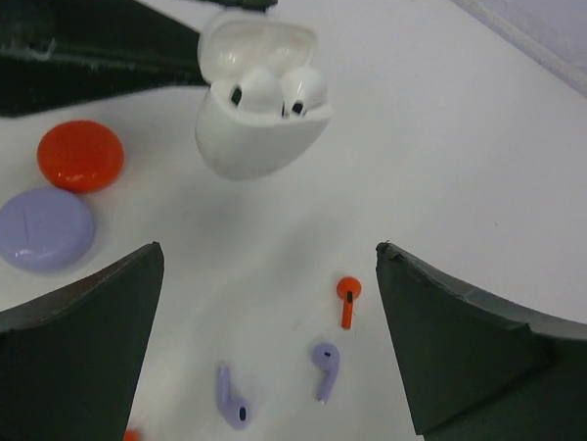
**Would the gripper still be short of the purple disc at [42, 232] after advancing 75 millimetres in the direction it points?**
No.

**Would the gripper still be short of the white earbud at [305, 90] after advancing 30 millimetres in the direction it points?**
No.

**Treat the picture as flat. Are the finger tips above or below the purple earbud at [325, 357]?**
Above.

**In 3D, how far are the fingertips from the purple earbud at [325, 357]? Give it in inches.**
4 inches.

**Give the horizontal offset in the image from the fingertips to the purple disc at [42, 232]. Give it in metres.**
0.12 metres to the left.

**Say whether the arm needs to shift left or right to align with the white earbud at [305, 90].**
Right.

